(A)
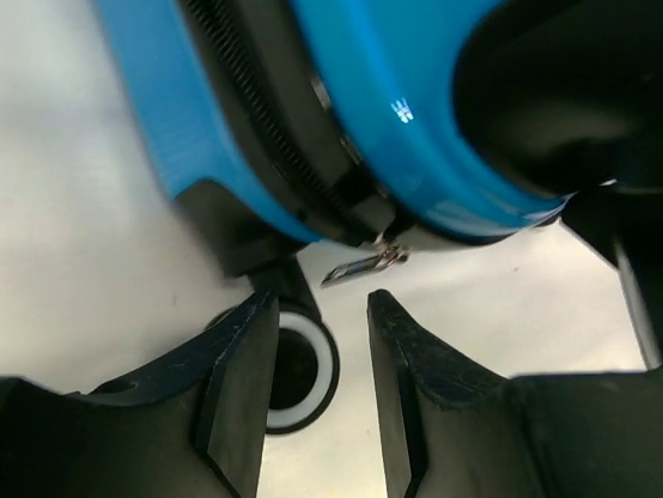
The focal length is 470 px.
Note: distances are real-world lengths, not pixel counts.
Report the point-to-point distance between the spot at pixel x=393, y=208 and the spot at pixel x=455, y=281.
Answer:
24.1 centimetres
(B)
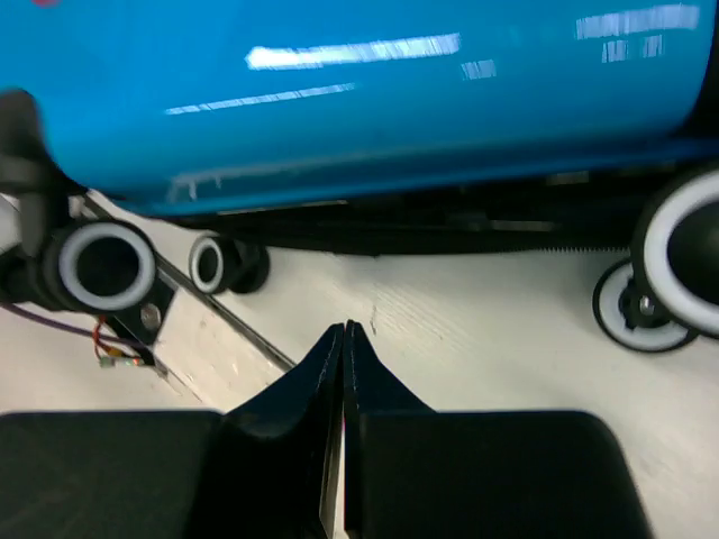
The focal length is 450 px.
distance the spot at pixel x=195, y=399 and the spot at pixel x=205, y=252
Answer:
15.9 centimetres
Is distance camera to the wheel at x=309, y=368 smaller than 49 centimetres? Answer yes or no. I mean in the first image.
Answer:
yes
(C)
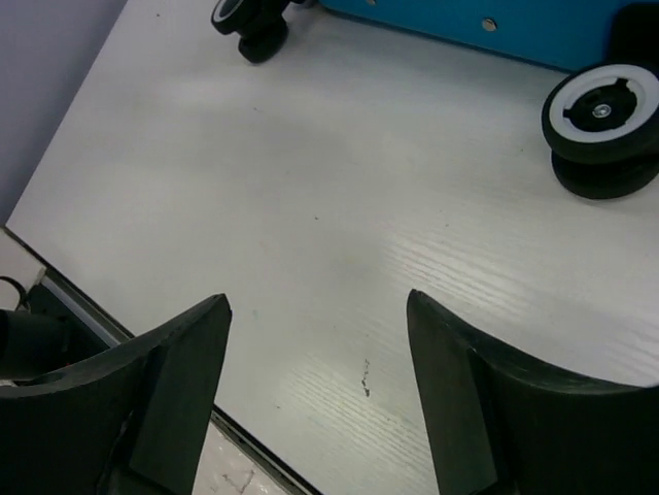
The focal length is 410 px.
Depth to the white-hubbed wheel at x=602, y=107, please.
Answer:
19.9 centimetres
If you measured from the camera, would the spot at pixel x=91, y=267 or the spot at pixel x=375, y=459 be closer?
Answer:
the spot at pixel x=375, y=459
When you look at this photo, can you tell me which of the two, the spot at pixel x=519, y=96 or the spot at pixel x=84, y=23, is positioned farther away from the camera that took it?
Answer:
the spot at pixel x=84, y=23
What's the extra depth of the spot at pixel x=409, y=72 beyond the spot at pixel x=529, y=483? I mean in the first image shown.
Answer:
6.6 centimetres
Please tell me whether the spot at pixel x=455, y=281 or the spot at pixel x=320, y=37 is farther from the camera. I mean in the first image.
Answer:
the spot at pixel x=455, y=281
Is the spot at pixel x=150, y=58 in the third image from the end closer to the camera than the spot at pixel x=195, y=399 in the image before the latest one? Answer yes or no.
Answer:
yes
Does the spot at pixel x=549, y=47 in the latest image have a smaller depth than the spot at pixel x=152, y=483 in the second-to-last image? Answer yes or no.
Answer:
no
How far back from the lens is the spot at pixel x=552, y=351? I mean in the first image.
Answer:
42.5 centimetres
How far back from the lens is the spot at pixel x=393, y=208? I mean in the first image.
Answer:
12.9 centimetres
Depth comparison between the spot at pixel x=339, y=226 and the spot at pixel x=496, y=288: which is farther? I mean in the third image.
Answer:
the spot at pixel x=339, y=226
